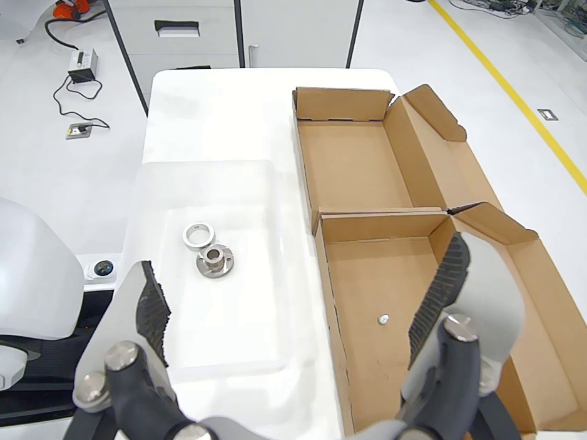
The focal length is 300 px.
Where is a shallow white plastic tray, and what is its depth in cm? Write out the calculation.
Position in the image: (227, 327)
Edges: (191, 162), (209, 377)
Apparent span = √((209 - 191)² + (377 - 162)²) = 216 px
Physical span ≈ 30.5 cm
Distance = focal length × physical span / apparent span = 300 × 30.5 / 216 = 42.4 cm
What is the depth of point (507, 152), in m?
1.80
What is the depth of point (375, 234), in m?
0.51
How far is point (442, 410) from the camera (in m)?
0.06
